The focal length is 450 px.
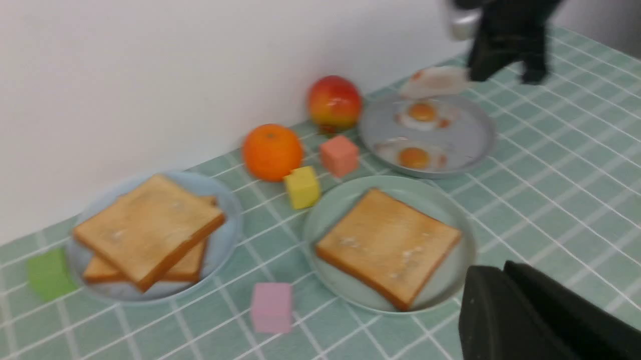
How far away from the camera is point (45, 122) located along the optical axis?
0.46 metres

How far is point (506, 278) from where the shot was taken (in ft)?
0.35

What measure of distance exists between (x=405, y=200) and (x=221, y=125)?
256 mm

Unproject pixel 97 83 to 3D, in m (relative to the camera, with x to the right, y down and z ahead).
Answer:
(-0.231, -0.104, 0.464)

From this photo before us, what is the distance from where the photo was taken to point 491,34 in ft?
1.31

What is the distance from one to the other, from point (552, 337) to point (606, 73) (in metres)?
0.85

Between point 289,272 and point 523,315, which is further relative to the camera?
point 289,272

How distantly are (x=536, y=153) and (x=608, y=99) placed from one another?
0.20 metres

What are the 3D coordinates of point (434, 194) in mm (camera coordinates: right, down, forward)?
(137, 11, 556)

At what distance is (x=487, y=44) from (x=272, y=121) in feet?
1.06

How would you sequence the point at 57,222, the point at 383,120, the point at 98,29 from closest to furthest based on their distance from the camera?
the point at 98,29 < the point at 57,222 < the point at 383,120

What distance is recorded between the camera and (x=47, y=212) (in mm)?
519

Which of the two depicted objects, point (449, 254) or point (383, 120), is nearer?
point (449, 254)

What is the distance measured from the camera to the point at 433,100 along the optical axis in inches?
27.36

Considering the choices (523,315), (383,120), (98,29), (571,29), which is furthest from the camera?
(571,29)

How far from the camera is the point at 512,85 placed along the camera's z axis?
0.75m

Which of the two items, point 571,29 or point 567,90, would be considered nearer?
point 567,90

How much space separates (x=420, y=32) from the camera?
0.71 meters

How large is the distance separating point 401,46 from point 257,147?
0.31 meters

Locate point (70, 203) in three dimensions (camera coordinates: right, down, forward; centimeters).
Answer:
(-29.5, 2.1, 53.0)

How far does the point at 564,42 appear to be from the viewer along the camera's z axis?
0.85 metres

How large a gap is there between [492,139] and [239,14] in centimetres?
37.1

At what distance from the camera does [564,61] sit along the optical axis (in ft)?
2.65
